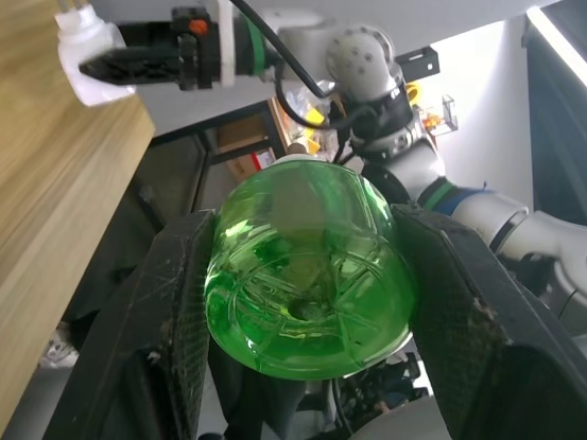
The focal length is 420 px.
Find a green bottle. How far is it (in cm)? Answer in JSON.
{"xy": [309, 288], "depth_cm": 8.5}
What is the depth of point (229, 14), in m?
0.31
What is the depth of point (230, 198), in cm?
10.0
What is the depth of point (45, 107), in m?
0.34
